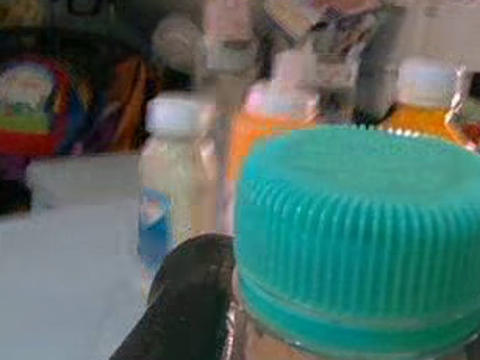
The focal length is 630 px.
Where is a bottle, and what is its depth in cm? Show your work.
Location: (177, 171)
Endpoints: (140, 192), (214, 194)
Span in pixels = √((214 − 140)² + (194 − 192)²) = 74 px
Actual span ≈ 4.7 cm
Distance = focal length × actual span / span in pixels = 630 × 4.7 / 74 = 40.0 cm
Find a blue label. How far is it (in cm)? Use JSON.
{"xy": [154, 213], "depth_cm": 39.1}
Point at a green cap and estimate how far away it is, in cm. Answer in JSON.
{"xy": [369, 230], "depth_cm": 6.1}
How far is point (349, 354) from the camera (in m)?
0.07
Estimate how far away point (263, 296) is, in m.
0.07
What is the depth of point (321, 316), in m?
0.07
